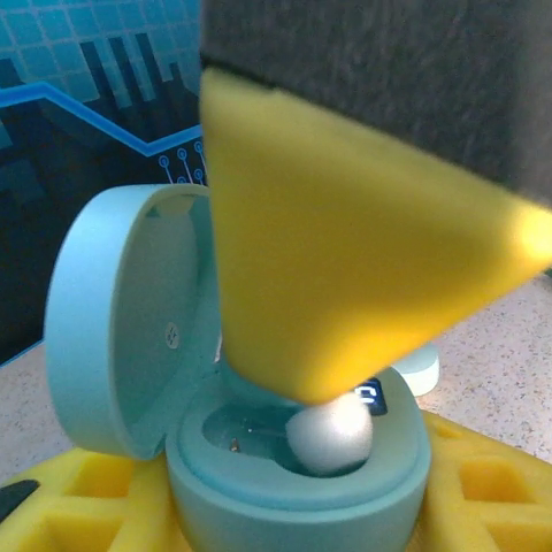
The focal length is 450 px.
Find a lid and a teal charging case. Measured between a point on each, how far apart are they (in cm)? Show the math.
Lid: pixel (131, 321), depth: about 6.6 cm
Teal charging case: pixel (142, 385), depth: about 6.8 cm
Offset across the image: about 1.0 cm
Depth offset = 6.8 - 6.6 = 0.2 cm
Straight-line distance = sqrt(offset across the image^2 + depth offset^2) = sqrt(1.0^2 + 0.2^2) = 1.0 cm
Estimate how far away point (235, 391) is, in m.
0.068
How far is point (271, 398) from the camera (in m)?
0.063
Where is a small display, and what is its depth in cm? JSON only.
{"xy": [369, 391], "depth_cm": 7.6}
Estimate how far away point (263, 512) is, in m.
0.051
